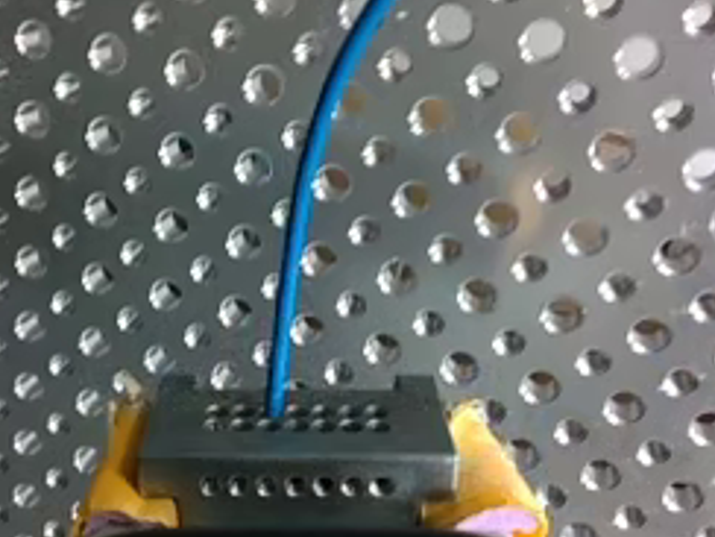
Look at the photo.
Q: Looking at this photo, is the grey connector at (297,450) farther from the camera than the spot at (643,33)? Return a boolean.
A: false
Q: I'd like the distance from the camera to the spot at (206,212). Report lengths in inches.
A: approximately 8.8 inches
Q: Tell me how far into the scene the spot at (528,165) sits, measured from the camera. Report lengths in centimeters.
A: approximately 20.7 centimeters
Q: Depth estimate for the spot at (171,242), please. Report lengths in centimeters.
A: approximately 22.9 centimeters
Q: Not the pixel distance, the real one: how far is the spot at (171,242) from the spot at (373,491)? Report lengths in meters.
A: approximately 0.130 meters
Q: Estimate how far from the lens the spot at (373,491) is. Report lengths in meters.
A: approximately 0.116 meters
